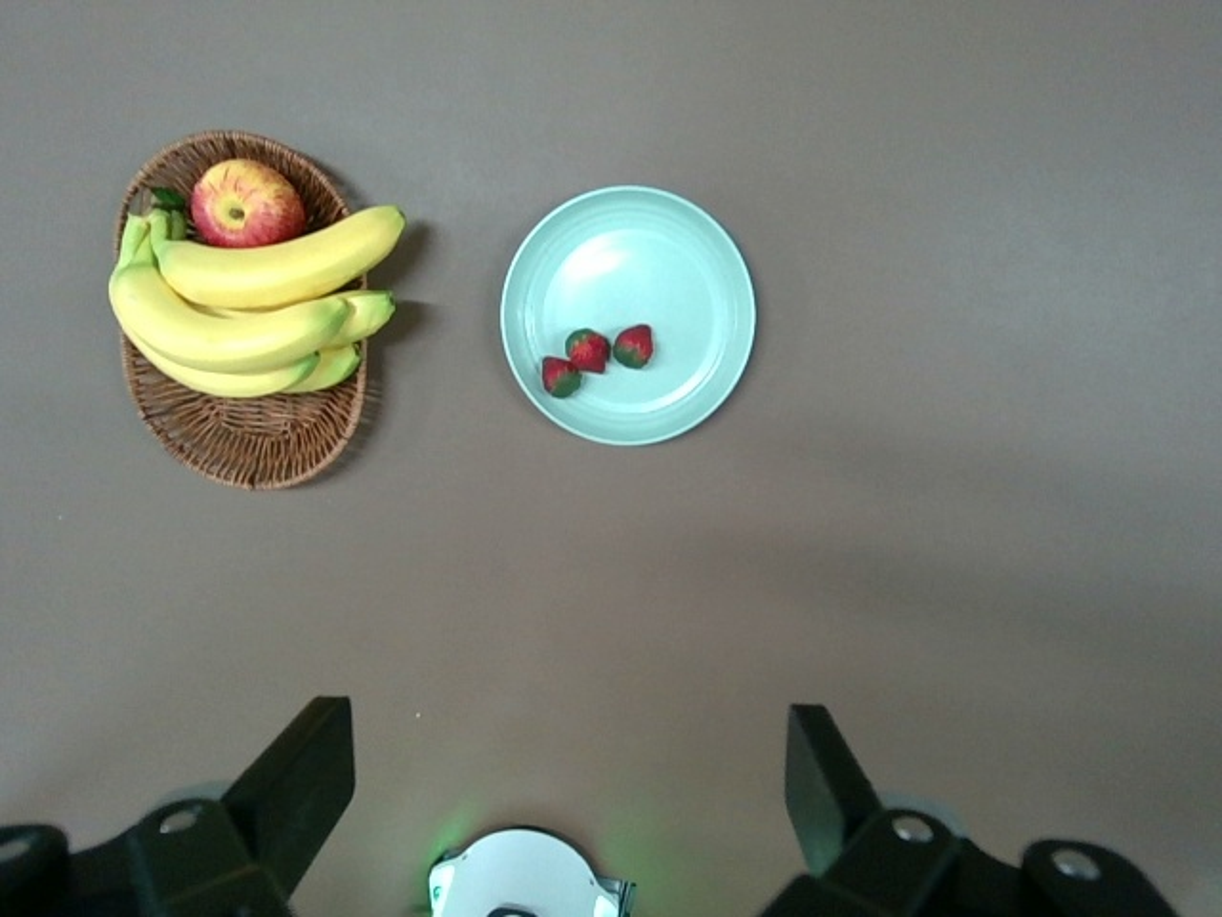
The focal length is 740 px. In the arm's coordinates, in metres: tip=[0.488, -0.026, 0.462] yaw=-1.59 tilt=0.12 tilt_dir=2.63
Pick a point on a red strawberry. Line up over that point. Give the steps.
Red strawberry: pixel (587, 348)
Spot straight below the gripper: (634, 439)
Error right in the picture ≈ -0.035 m
Error up in the picture ≈ 0.074 m
Picture right, in the arm's axes = (cos(yaw), sin(yaw)) = (cos(-1.59), sin(-1.59)) = (-0.019, -1.000)
Picture up, in the arm's axes = (-sin(yaw), cos(yaw)) = (1.000, -0.019)
Move = error right × picture right + error up × picture up = -0.035 × (-0.019, -1.000) + 0.074 × (1.000, -0.019) = (0.075, 0.034) m
Target = tip + move = (0.488, -0.026) + (0.075, 0.034) = (0.563, 0.008) m
Length of the move = √(0.075² + 0.034²) = 0.082 m
Already lined up (within 0.02 m)? 0.082 ≥ 0.02, so no
